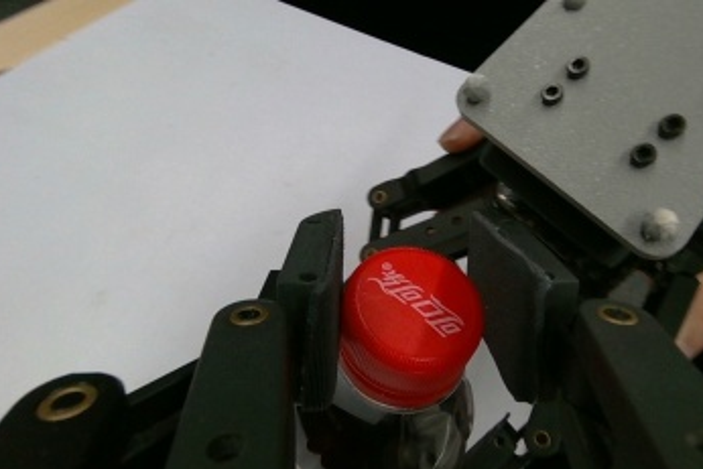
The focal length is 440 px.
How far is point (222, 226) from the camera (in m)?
0.32
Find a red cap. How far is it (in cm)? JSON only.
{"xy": [413, 309], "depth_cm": 9.3}
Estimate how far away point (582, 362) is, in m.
0.07
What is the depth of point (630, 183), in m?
0.09
